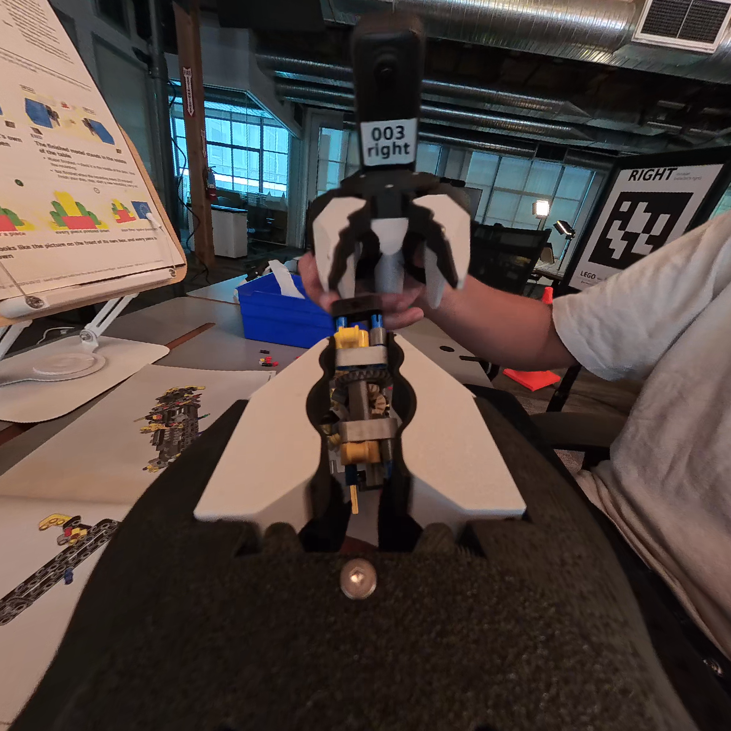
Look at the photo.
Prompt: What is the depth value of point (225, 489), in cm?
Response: 6.8

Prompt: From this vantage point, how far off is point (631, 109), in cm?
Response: 432.5

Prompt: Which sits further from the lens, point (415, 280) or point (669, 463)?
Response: point (669, 463)

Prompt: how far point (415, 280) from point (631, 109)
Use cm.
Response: 655.0

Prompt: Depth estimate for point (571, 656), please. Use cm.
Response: 4.2

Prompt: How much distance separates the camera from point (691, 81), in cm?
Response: 378.1

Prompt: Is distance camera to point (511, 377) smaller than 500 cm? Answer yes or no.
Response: yes

